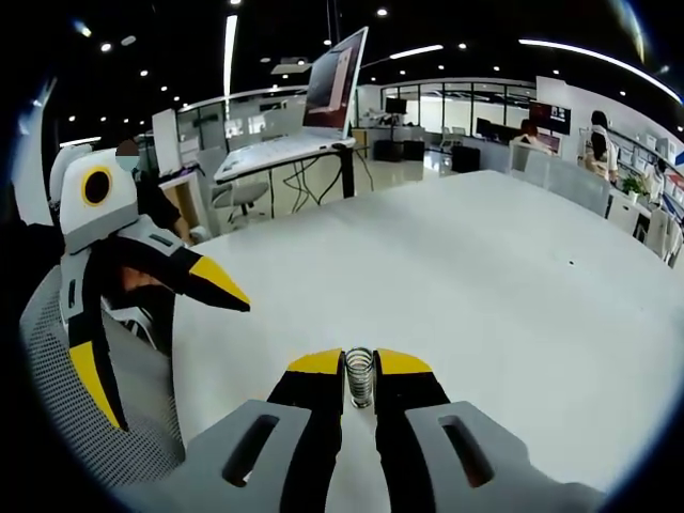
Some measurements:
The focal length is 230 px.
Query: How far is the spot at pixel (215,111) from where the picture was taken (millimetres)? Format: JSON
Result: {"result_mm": 3926}
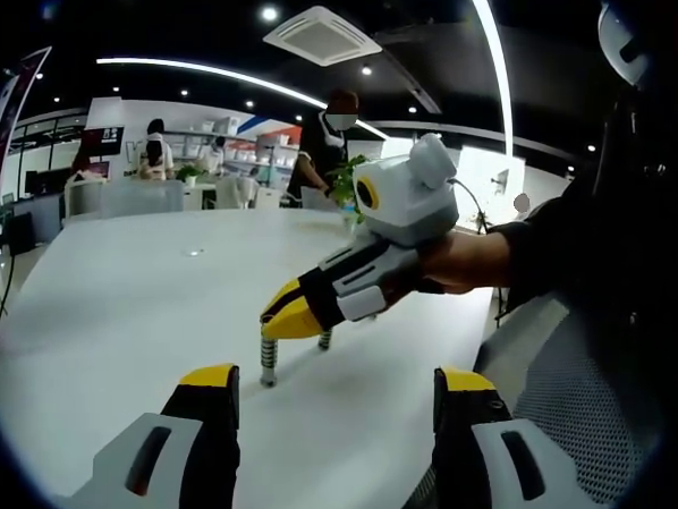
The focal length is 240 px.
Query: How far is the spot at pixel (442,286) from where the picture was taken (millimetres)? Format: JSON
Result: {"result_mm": 209}
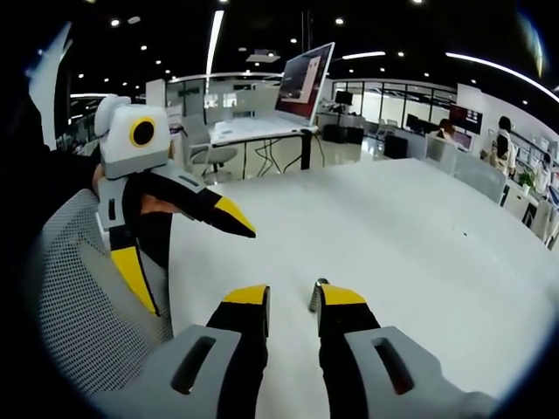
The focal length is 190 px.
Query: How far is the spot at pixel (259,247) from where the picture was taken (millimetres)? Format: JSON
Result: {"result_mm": 288}
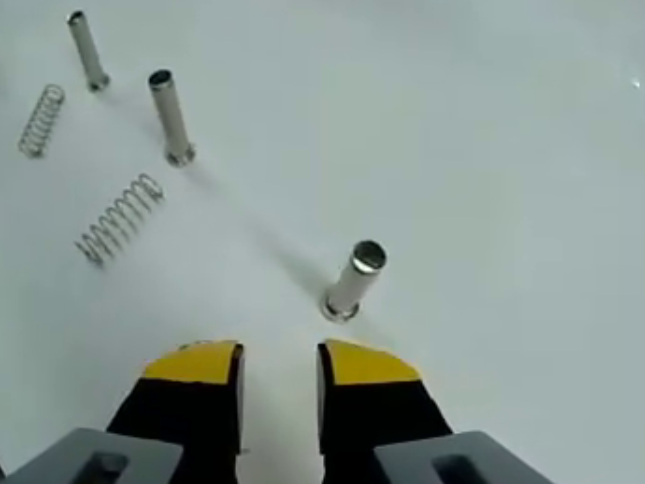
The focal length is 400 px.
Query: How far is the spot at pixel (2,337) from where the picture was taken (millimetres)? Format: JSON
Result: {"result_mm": 143}
